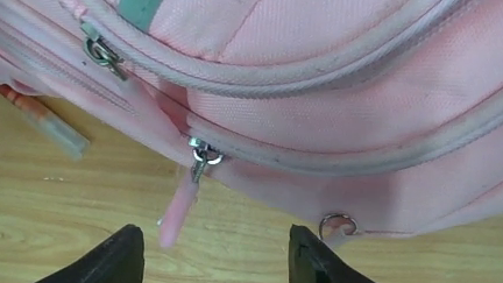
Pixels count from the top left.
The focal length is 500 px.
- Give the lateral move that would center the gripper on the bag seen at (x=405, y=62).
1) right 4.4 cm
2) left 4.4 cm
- 1
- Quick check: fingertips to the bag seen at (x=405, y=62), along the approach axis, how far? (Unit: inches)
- 0.4 in.
